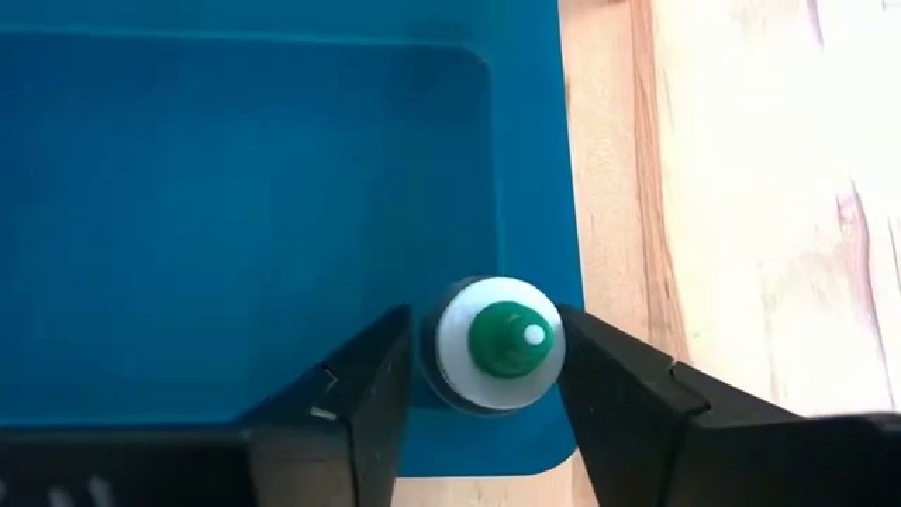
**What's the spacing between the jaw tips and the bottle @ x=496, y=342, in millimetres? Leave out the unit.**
22

